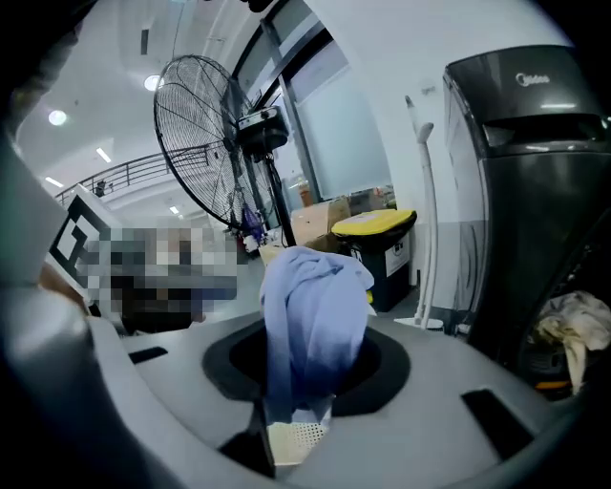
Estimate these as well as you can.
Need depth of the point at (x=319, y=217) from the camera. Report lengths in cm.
111.9 cm
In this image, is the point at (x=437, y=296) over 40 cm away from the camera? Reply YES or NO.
YES
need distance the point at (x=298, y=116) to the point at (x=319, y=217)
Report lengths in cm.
139.7 cm
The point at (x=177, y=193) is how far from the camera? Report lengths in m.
3.518 m
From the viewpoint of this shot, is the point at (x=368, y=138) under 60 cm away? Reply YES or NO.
NO
